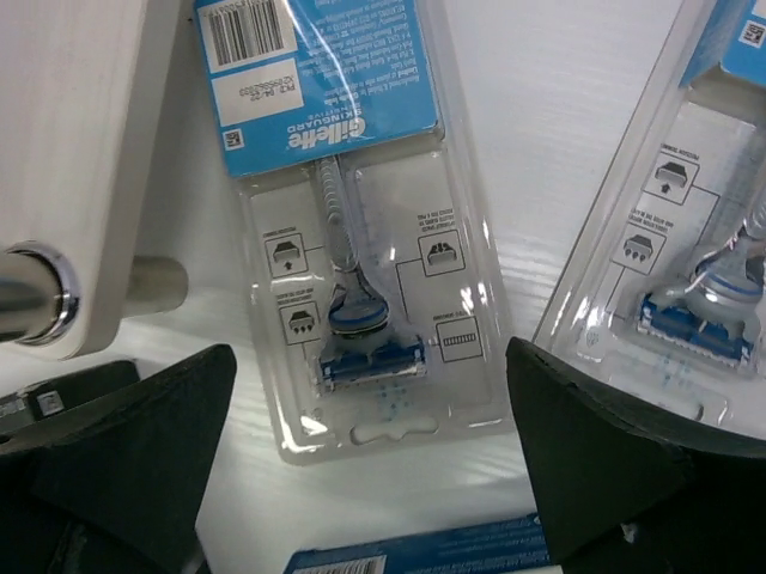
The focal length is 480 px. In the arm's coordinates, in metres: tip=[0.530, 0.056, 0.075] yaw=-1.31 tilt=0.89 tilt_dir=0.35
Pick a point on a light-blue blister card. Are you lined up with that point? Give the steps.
Light-blue blister card: at (340, 227)
Where the gripper would land if lowered vertically: (382, 341)
Error right in the image ≈ -0.016 m
Error up in the image ≈ 0.045 m
Image right, in the arm's axes = (cos(yaw), sin(yaw)) = (cos(-1.31), sin(-1.31)) = (0.258, -0.966)
Image up, in the arm's axes = (-sin(yaw), cos(yaw)) = (0.966, 0.258)
Move = error right * image right + error up * image up = -0.016 * (0.258, -0.966) + 0.045 * (0.966, 0.258) = (0.039, 0.027) m
Target = tip + move = (0.530, 0.056) + (0.039, 0.027) = (0.569, 0.083) m
Distance to move = sqrt(0.039^2 + 0.027^2) = 0.047 m
Lined up (within 0.02 m)? 0.047 >= 0.02, so no
